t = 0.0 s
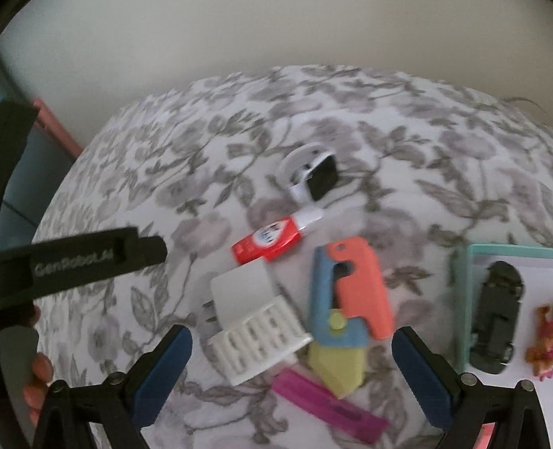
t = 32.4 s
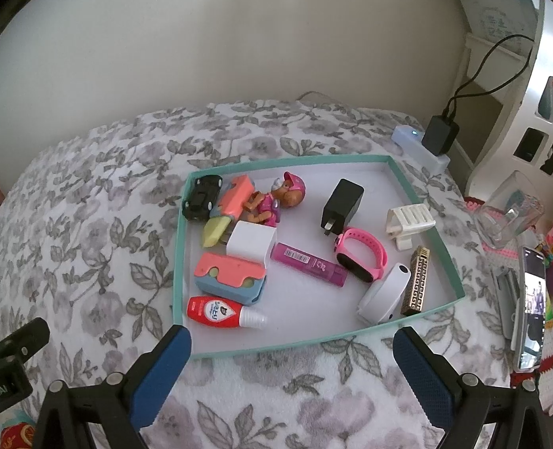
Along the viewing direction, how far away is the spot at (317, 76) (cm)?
48.8
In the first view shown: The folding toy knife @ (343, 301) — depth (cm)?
13.9
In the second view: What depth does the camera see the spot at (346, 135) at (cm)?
41.3
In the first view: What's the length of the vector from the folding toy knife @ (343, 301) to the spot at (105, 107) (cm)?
97.6
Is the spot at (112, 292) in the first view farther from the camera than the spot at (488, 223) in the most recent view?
nope
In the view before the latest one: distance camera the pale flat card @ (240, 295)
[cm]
15.3
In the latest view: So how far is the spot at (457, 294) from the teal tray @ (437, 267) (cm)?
4.4
